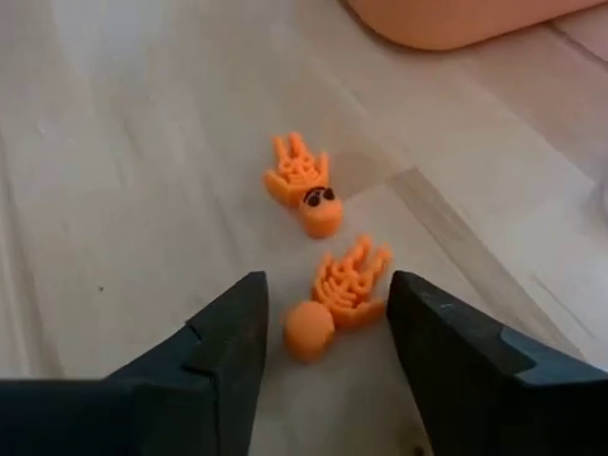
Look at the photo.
How far do the arm's fingertips sit from the orange skeleton trinket at (341, 308)? In mm, please. A rough figure will do. Return JSON. Answer: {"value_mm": 10}
